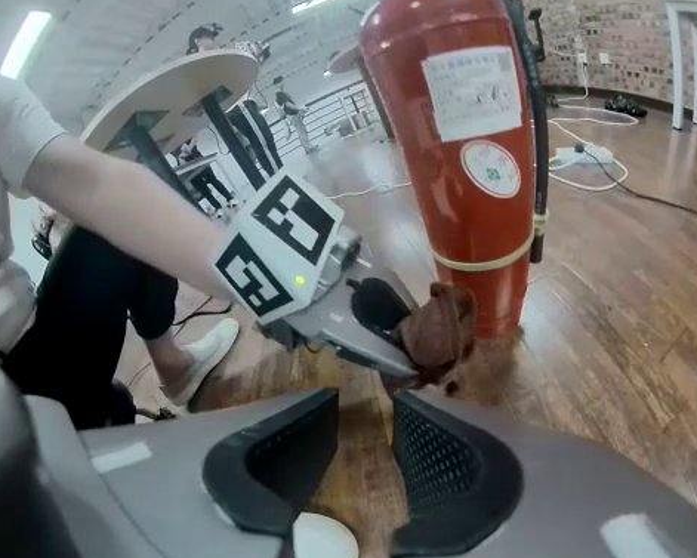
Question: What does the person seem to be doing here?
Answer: Holding a small brown object with a gripper

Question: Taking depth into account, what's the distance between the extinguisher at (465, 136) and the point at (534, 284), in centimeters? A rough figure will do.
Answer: 29

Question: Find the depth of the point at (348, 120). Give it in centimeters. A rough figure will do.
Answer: 327

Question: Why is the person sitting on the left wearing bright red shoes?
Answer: The visible shoe is white, not red.

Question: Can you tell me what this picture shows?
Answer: A wrist-level view of a gripper's open jaws on a wooden floor, with a person nearby using another gripper with black-and-white markers to hold a small brown object beside a large red cylinder.

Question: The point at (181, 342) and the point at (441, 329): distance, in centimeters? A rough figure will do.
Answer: 85

